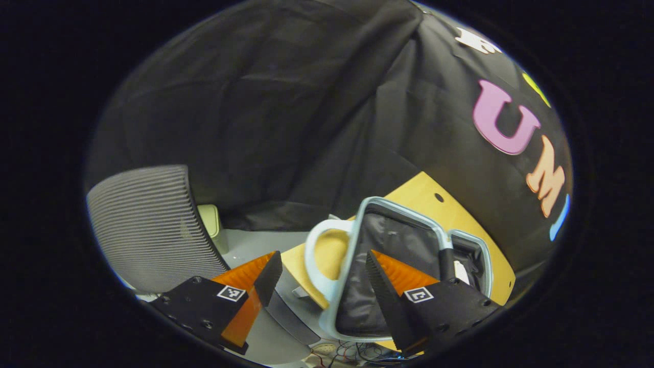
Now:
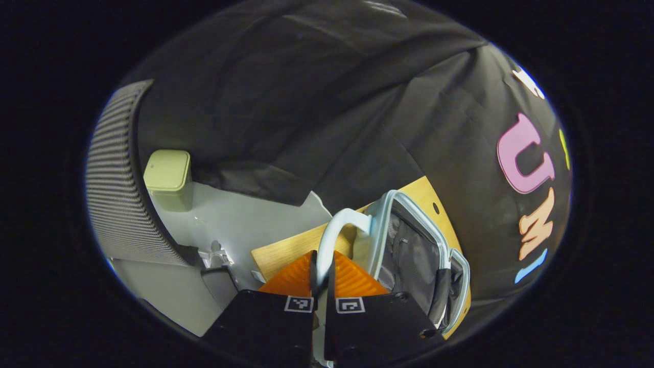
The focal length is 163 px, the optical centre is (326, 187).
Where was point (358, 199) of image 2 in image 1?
hidden
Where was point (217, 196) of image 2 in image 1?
[249, 237]
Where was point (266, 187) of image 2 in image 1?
[290, 220]
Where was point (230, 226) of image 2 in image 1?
hidden
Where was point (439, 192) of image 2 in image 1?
[440, 182]
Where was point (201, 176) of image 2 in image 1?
[230, 223]
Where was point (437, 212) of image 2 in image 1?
[441, 200]
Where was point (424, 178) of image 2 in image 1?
[421, 173]
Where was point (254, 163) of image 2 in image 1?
[273, 202]
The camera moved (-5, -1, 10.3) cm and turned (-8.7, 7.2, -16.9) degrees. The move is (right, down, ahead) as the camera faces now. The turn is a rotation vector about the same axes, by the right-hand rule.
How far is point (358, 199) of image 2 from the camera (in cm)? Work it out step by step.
Match in image 1: hidden, so can't triangulate
Depth by eye ≈ 96.9 cm
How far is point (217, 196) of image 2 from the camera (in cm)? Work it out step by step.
Match in image 1: (249, 237)
Lens distortion: too large to triangulate
Depth by eye ≈ 82.2 cm
